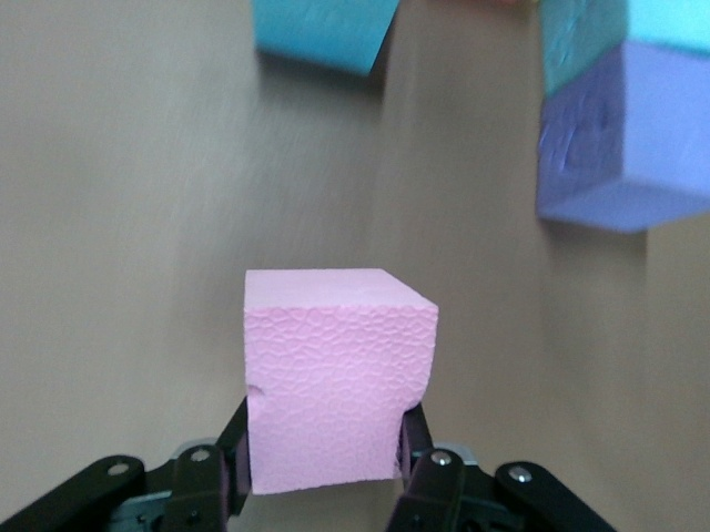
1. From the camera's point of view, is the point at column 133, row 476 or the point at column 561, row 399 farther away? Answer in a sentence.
I'd go with the point at column 561, row 399.
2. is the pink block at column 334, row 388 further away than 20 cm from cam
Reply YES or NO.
NO.
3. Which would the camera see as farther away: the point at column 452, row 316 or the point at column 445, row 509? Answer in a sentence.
The point at column 452, row 316 is the farther one.
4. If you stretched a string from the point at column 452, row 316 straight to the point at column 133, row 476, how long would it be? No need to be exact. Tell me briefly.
15 cm
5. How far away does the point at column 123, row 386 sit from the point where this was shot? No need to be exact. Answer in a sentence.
Its depth is about 18 cm.
